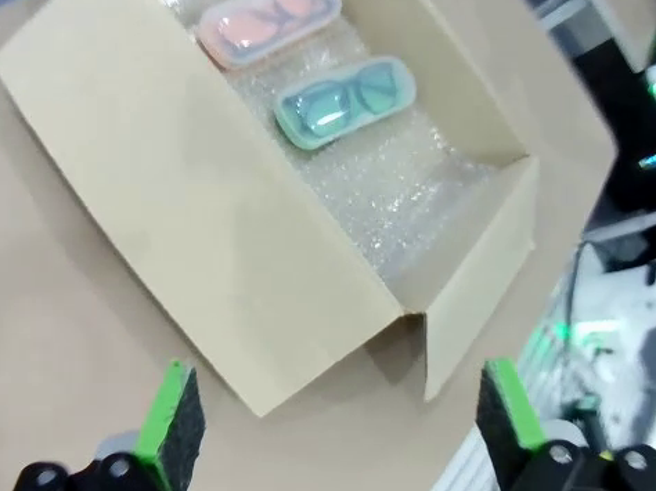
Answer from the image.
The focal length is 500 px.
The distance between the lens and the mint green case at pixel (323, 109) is 17.5 in.
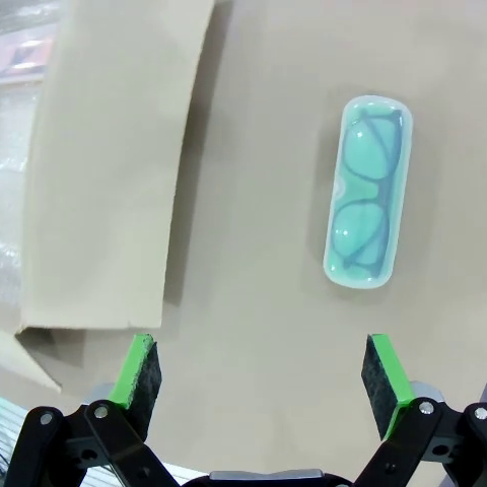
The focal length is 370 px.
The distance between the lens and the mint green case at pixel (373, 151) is 11.5 in.
